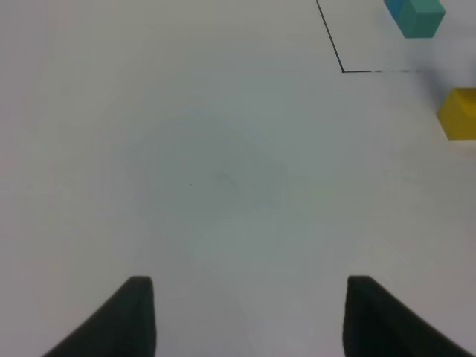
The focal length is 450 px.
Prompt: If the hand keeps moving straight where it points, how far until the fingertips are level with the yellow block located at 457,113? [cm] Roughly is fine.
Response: 36

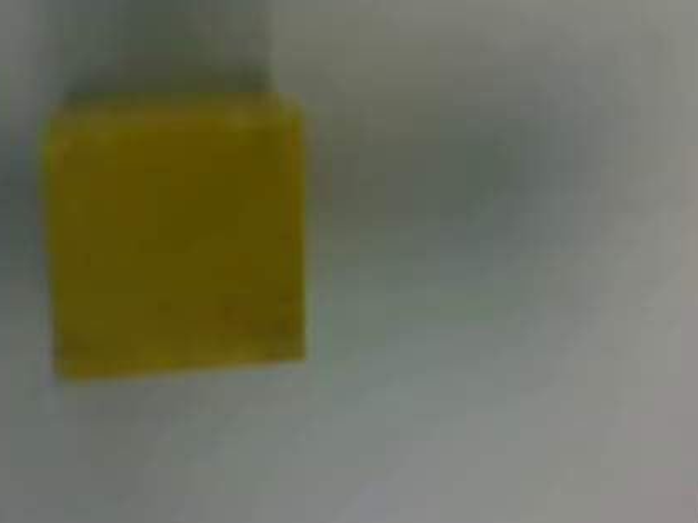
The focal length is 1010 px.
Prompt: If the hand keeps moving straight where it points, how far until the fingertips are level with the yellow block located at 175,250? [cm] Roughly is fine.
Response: 4

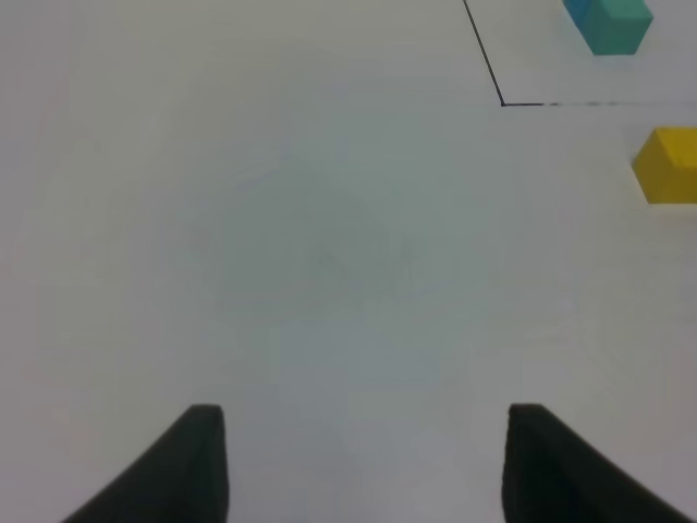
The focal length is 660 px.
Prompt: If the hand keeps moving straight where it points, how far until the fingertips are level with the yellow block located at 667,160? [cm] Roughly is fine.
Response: 36

